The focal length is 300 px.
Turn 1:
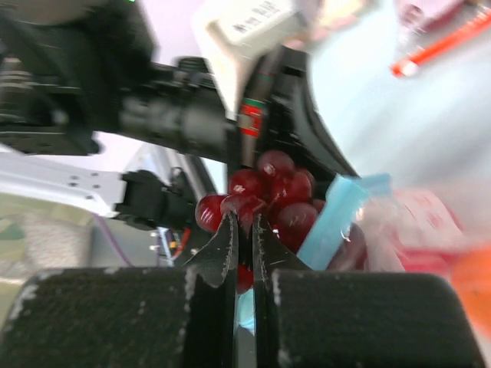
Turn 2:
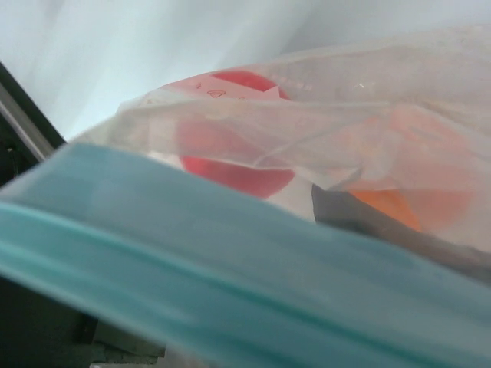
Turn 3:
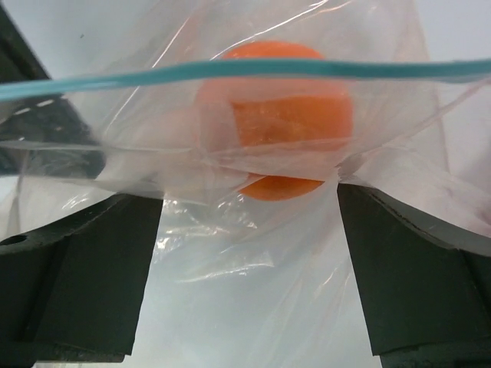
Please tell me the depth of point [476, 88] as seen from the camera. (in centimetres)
approximately 21.2 cm
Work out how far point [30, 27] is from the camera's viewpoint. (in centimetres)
approximately 20.5 cm
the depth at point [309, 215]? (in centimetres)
approximately 19.0 cm
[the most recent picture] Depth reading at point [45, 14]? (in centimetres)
approximately 20.6 cm
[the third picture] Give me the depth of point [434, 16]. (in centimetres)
approximately 21.2 cm
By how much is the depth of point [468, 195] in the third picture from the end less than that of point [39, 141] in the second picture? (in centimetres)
8.8 cm
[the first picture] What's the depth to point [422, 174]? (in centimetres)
approximately 32.6 cm
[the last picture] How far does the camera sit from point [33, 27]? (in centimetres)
approximately 20.5 cm
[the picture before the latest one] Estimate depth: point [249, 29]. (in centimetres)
approximately 27.4 cm
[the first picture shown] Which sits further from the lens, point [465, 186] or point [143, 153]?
point [143, 153]
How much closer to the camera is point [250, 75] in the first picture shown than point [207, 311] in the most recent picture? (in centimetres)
3.3 cm
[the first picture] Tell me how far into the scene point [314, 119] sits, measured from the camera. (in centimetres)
approximately 19.5 cm
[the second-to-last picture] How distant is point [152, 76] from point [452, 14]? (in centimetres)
approximately 25.9 cm
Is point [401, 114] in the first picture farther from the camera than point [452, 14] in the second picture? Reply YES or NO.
YES
